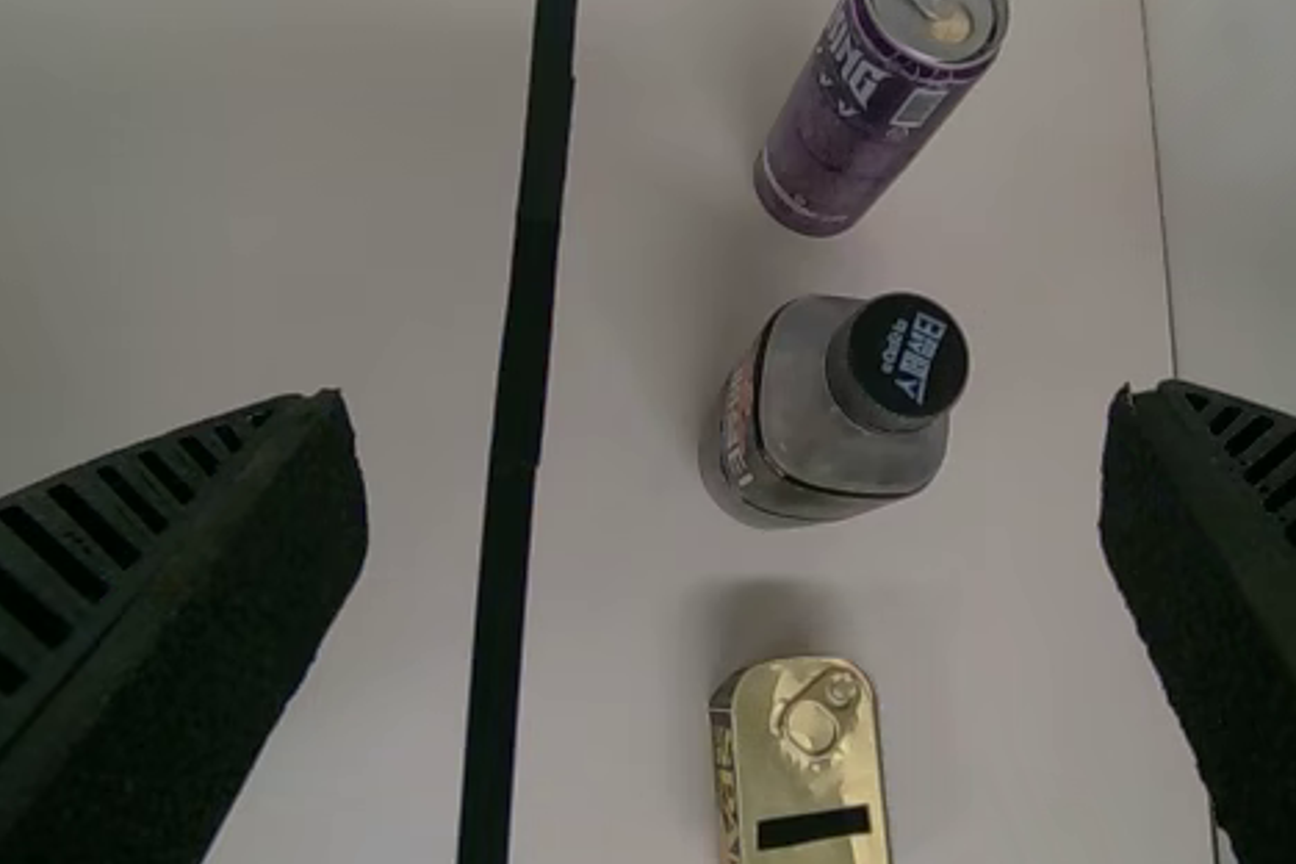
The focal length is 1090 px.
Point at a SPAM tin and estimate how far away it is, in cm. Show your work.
Position in the image: (812, 810)
Endpoints: (720, 815), (886, 798)
Size in pixels = sqrt((886 - 720)^2 + (815 - 798)^2) = 167 px
True size ≈ 6.0 cm
Distance from the camera = focal length * true size / size in pixels = 1090 * 6.0 / 167 = 39.2 cm
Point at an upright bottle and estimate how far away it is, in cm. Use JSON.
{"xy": [823, 422], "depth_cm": 33.8}
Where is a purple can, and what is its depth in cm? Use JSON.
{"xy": [879, 84], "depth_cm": 38.2}
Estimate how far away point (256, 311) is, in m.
0.42
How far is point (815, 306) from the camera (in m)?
0.36
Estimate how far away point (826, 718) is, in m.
0.40
